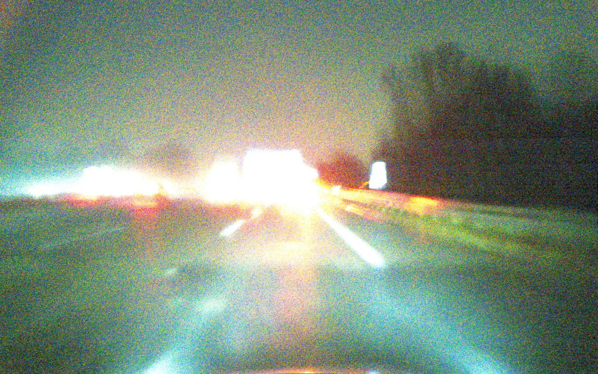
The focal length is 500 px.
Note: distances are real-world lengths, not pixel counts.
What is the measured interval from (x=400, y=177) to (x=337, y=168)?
4.90 meters

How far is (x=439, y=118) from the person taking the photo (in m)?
29.6

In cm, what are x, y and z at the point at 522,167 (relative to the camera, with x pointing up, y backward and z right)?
(68, -2198, 954)

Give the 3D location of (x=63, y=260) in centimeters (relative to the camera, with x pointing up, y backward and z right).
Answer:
(-145, -998, -478)

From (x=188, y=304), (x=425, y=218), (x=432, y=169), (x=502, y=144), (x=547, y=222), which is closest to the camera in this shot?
(x=188, y=304)

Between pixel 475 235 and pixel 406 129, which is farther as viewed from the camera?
pixel 406 129

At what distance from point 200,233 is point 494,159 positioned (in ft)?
51.1

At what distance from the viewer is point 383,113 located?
3878cm

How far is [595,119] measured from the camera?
1615cm

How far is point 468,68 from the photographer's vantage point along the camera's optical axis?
78.1 feet

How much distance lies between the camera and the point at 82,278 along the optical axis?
816cm

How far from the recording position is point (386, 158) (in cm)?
3909

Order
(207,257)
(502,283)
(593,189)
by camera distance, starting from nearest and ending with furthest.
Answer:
(502,283) < (207,257) < (593,189)

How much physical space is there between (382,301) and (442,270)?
277cm

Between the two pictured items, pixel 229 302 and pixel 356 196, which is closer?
pixel 229 302

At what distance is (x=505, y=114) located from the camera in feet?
75.6

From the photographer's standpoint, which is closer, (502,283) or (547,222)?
(502,283)

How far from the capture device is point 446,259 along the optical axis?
1049 cm

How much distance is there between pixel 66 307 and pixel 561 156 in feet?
55.8

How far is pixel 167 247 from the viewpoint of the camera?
12281 mm

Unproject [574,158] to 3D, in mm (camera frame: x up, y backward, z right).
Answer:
(862, -17643, 9481)

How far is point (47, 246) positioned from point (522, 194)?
61.2 ft

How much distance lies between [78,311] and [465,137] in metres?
21.7
